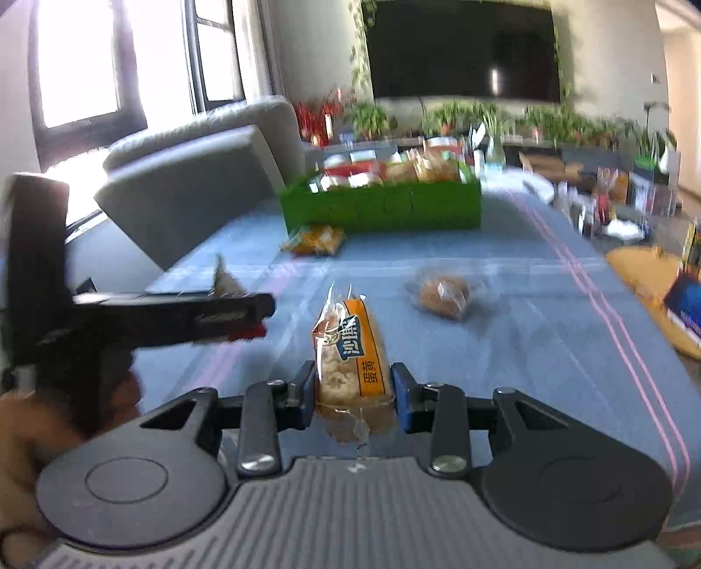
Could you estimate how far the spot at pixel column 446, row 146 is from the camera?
118.2 centimetres
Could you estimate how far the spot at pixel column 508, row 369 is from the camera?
19.1 centimetres
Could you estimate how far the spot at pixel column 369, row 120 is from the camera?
211.9 centimetres
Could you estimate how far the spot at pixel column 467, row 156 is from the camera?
118.3 centimetres
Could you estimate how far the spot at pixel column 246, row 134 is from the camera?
55.7 centimetres
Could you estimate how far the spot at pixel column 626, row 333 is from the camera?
18.8 centimetres
